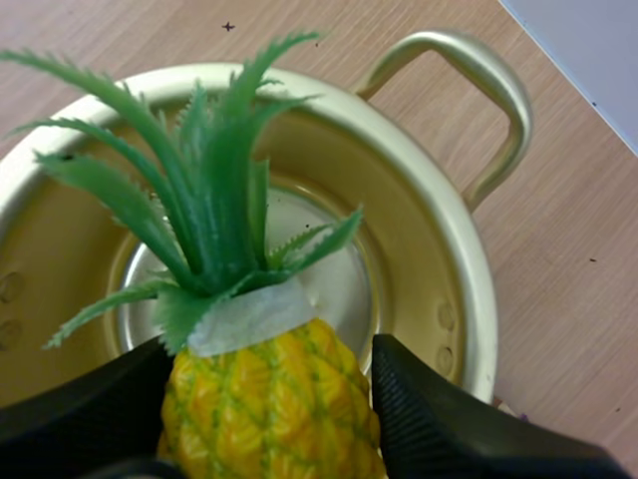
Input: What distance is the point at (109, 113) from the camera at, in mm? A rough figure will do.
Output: 112 millimetres
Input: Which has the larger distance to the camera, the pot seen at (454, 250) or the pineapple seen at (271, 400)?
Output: the pot
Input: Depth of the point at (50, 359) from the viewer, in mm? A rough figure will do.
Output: 145 millimetres
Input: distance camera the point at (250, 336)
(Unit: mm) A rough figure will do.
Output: 92 millimetres
